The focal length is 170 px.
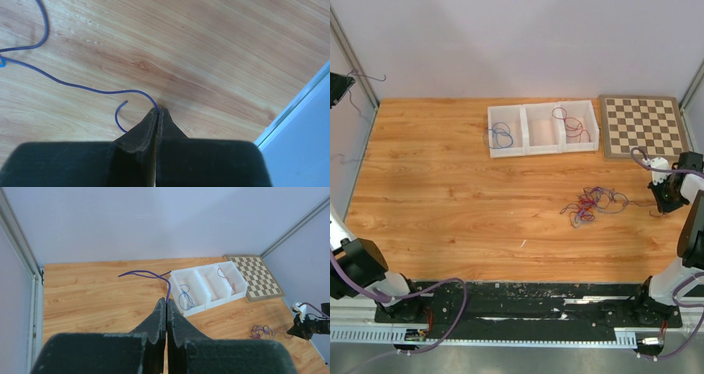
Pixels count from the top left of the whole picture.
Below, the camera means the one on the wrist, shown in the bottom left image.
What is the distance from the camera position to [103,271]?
65.6 centimetres

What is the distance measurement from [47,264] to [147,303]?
15.20 inches

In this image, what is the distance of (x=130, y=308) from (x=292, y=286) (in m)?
0.920

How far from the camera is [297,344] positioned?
2.607 ft

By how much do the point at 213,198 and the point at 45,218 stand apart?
52.2 cm

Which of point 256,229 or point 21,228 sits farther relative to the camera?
point 256,229

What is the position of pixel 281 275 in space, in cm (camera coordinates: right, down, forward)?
(68.3, -3.6, 100.4)

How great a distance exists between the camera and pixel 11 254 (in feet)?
1.396

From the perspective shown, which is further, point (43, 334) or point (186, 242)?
point (186, 242)

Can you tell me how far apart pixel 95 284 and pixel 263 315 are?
0.780 meters

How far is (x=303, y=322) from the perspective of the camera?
710mm

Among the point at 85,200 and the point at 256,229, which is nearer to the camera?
the point at 85,200

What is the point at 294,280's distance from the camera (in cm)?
94.1

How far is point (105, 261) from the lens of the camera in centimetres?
68.5

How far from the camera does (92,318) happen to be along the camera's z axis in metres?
0.553

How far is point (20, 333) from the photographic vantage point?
421mm

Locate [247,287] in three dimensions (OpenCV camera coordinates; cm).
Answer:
(40.7, 2.7, 85.6)

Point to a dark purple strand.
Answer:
[145,273]
